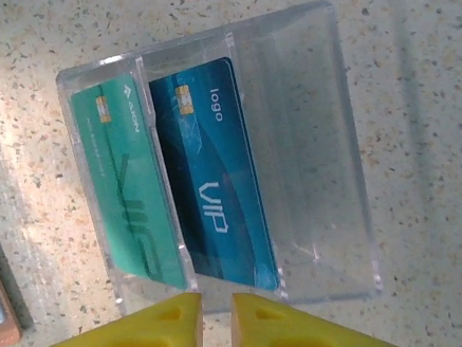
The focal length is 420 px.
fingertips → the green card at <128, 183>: 3.6 in
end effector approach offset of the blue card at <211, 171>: 2.9 in
